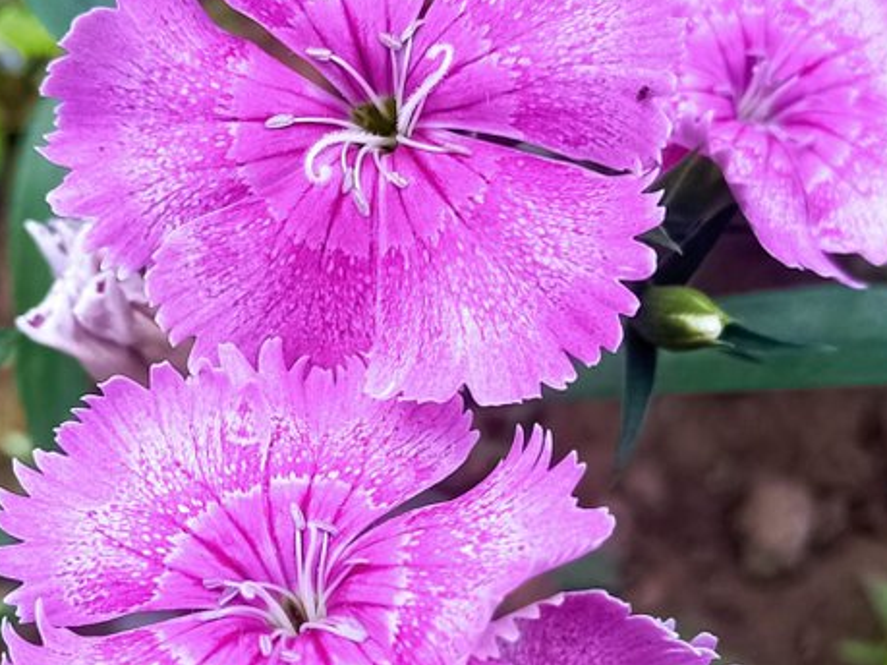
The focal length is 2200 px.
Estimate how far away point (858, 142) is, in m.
0.139
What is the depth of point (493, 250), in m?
0.125
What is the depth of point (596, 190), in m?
0.125
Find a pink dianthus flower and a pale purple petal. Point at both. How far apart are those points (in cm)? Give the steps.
Pink dianthus flower: pixel (381, 105), depth ≈ 13.1 cm
Pale purple petal: pixel (198, 468), depth ≈ 12.5 cm
Offset in the image plane ≈ 2.4 cm
Depth offset = 13.1 − 12.5 = 0.6 cm
Distance = √(offset in the image plane² + depth offset²) = √(2.4² + 0.6²) = 2.5 cm
